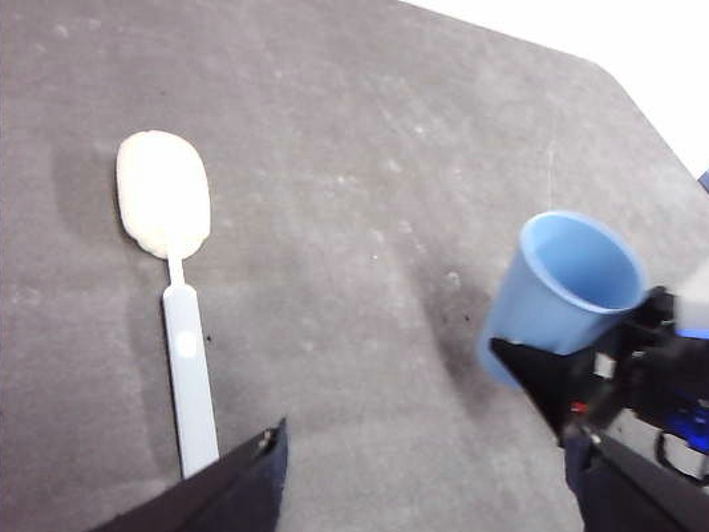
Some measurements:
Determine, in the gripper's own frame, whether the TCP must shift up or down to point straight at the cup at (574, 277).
Down.
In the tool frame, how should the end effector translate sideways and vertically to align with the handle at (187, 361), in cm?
13.7 cm to the left; 7.1 cm down.
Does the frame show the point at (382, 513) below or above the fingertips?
Below.
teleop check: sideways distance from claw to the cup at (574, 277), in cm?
10.5 cm to the right.
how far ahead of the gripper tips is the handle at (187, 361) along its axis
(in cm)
19.8 cm.
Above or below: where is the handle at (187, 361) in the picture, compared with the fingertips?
Above.
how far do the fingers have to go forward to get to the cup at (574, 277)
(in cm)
30.4 cm.
